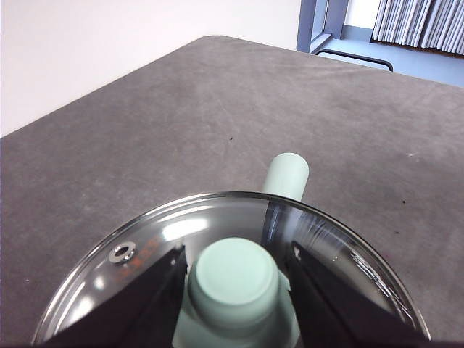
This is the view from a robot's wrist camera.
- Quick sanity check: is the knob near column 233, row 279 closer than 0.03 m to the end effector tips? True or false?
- true
